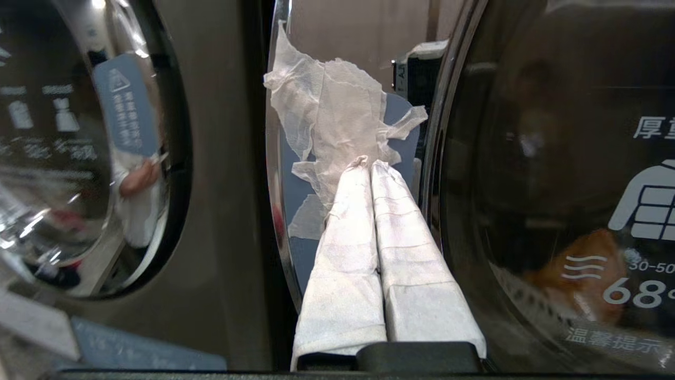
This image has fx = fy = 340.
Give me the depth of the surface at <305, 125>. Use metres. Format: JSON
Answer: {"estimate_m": 0.182}
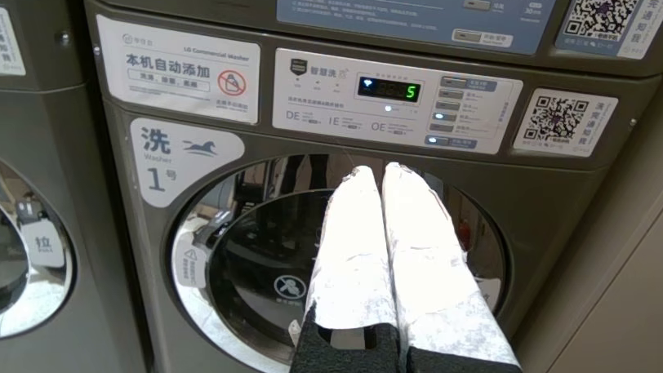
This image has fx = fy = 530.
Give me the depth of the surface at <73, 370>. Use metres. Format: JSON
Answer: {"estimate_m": 1.084}
